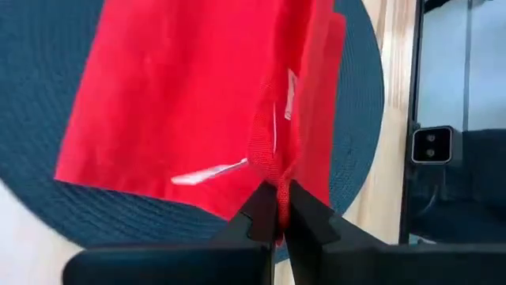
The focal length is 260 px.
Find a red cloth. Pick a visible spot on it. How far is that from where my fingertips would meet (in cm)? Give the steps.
Where the fingertips would meet: at (279, 190), depth ≈ 11.0 cm
Red cloth: at (183, 88), depth ≈ 20.2 cm
Ahead = object depth - fingertip depth = 20.2 - 11.0 = 9.2 cm
Right of the fingertips ≈ -6.7 cm
Down from the fingertips ≈ -6.4 cm
Total distance = √(ahead² + right² + down²) = √(9.2² + (-6.7)² + (-6.4)²) = 13.1 cm
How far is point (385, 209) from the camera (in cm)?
30.4
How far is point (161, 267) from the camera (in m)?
0.035
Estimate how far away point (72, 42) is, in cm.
17.2
